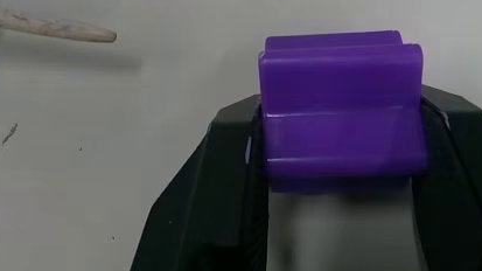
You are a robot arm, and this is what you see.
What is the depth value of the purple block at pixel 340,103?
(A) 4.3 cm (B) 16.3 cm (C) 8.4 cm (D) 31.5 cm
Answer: (C) 8.4 cm
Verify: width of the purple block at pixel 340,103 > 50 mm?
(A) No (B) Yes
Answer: (A) No
